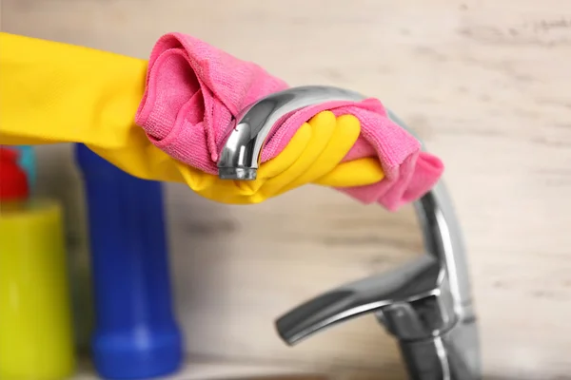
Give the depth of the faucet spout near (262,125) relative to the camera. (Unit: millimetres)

Maybe 614 mm.

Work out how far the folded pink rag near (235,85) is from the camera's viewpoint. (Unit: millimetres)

Roughly 654 mm from the viewpoint.

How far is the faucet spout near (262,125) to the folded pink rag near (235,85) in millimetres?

Approximately 52 mm.

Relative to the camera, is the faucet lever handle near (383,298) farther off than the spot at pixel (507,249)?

No.

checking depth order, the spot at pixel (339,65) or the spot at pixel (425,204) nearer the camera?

It's the spot at pixel (425,204).

